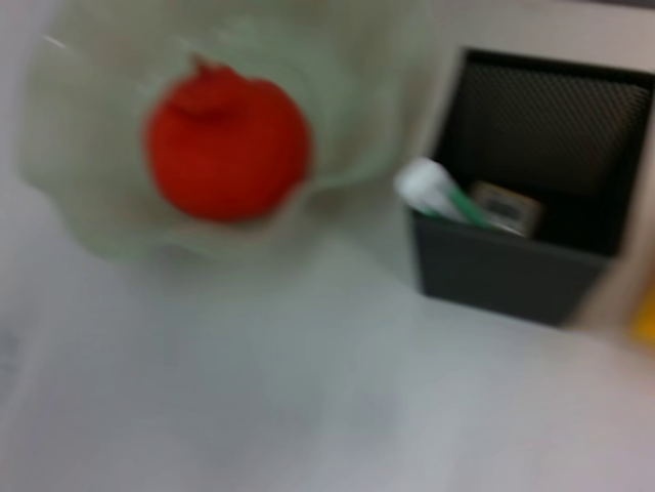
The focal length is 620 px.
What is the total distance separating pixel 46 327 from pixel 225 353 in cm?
10.4

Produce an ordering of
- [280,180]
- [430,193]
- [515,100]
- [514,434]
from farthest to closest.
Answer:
[280,180]
[514,434]
[515,100]
[430,193]

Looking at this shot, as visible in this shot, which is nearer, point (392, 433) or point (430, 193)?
point (430, 193)

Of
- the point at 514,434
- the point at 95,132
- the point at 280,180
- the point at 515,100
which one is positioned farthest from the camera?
the point at 95,132

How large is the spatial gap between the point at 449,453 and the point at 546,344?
2.67 inches

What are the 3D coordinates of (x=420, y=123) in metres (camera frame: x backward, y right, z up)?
(-0.345, 0.048, 0.069)

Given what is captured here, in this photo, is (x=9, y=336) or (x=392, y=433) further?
(x=9, y=336)

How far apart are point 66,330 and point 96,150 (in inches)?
3.97

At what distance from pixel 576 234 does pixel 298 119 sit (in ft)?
0.497

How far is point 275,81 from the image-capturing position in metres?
0.369

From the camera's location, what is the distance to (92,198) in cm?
32.4

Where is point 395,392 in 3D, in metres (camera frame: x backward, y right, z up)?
(-0.298, 0.029, -0.069)

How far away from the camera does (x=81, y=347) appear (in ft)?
1.094

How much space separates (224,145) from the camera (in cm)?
29.9

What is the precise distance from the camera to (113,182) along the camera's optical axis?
345mm

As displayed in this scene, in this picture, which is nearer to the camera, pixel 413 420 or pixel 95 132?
pixel 413 420

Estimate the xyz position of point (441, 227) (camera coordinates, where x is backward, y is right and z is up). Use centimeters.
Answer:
(-21.1, 3.6, 0.7)

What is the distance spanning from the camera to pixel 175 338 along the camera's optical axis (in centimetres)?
32.6

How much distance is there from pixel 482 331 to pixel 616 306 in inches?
2.47

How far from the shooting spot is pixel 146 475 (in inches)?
11.99

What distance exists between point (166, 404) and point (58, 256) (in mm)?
111

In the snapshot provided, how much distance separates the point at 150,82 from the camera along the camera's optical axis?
0.381 meters

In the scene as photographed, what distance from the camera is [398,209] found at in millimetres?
330
